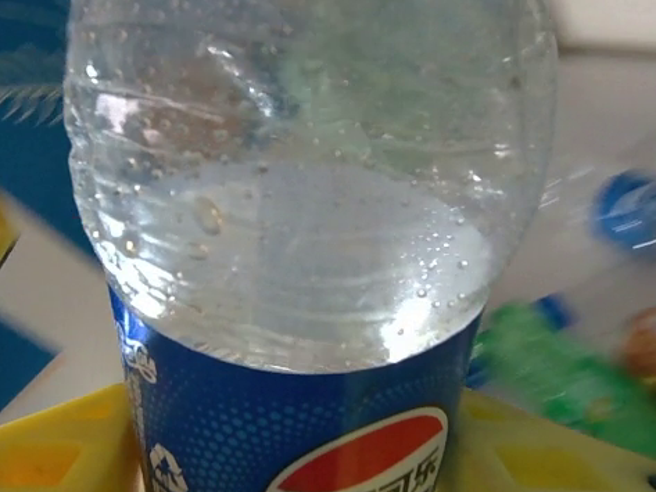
> How far back from the lens is the point at [72, 463]? Measure in meters. Tell me briefly.
From where the picture was taken, the point at [72, 463] is about 0.066 metres away.
> What depth does the camera see the point at [559, 369] at? Measure in meters. Tell me briefly.
The depth of the point at [559, 369] is 0.392 metres.
> Camera distance of the point at [379, 241]? Measure in meters. Tell me briefly.
The z-distance from the camera to the point at [379, 241] is 0.068 metres.
> The point at [633, 203] vs the point at [377, 324]: is the first one nearer the camera? True or false?
false
